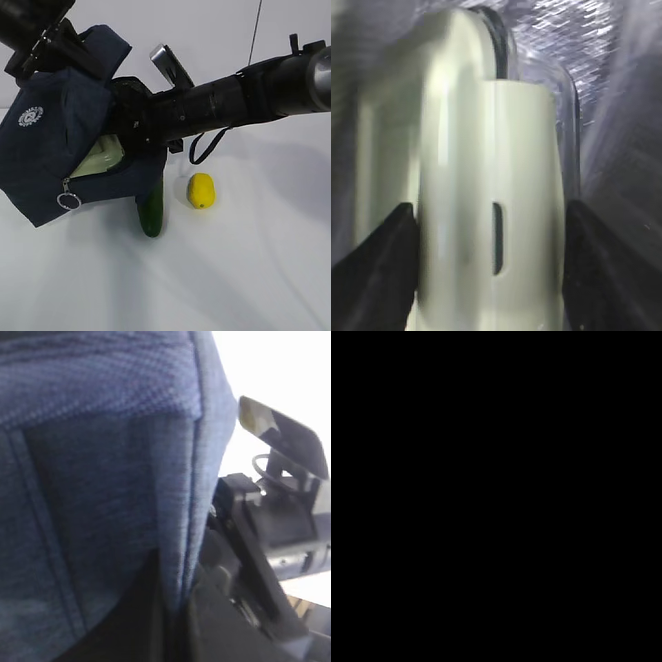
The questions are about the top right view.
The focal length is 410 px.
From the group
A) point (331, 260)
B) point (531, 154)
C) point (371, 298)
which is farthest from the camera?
point (331, 260)

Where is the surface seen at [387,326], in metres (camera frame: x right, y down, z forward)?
(-0.022, 0.033, 0.086)

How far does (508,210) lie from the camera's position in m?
0.095

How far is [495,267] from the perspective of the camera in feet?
0.313

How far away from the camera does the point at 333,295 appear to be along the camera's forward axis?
0.074 m

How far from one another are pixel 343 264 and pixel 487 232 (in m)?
0.031

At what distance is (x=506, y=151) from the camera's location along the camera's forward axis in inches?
3.72

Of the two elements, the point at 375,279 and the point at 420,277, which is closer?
the point at 375,279

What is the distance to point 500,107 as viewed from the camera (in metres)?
0.094

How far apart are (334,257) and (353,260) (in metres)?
0.099

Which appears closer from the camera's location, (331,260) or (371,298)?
(371,298)

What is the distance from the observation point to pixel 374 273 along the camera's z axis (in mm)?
81

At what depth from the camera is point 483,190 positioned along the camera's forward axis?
9.5 centimetres

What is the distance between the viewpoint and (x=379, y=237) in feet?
0.310

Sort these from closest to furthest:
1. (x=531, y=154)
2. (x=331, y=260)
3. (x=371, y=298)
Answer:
1. (x=371, y=298)
2. (x=531, y=154)
3. (x=331, y=260)

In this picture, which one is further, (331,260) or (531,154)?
(331,260)

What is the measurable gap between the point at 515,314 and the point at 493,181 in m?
0.032

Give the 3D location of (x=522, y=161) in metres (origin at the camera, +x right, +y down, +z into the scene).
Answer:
(0.006, -0.001, 0.096)

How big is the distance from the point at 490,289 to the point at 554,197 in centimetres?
2.7

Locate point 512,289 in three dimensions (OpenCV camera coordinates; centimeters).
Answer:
(0.4, 2.9, 9.7)

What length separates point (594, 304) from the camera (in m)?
0.087

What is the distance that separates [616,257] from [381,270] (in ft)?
0.158
